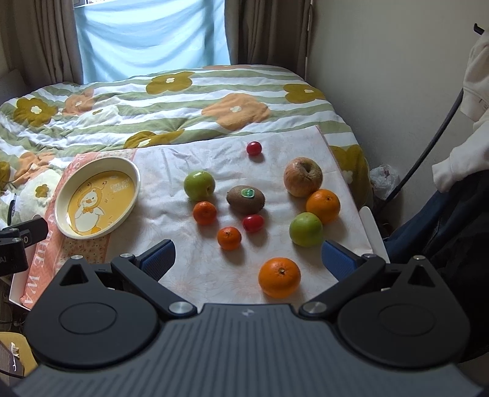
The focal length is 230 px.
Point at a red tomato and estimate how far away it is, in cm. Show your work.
Location: (253, 222)
Edges: (243, 226), (264, 220)
Span in the image = √((264 − 243)² + (226 − 220)²) = 22 px
Physical span ≈ 3.4 cm
Distance from the camera = focal length × physical span / span in the image = 230 × 3.4 / 22 = 35.5 cm
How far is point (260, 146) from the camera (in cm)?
47.5
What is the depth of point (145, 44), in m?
1.255
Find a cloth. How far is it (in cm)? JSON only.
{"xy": [171, 170], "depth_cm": 44.2}
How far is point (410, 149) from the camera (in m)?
0.714
